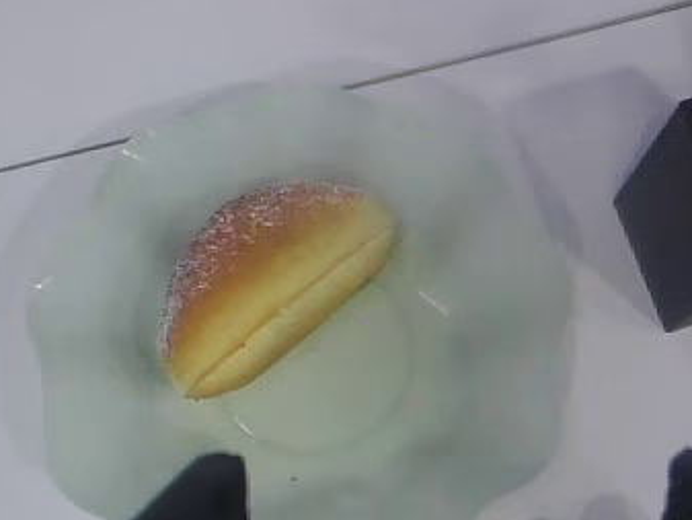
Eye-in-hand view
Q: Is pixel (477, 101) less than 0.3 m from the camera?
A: No
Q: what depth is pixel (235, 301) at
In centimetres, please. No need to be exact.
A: About 41 cm
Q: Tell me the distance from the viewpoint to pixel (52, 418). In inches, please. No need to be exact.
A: About 16 in
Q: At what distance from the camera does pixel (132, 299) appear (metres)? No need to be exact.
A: About 0.45 m
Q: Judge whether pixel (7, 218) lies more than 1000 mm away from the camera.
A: No
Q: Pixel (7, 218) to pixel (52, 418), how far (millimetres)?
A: About 121 mm
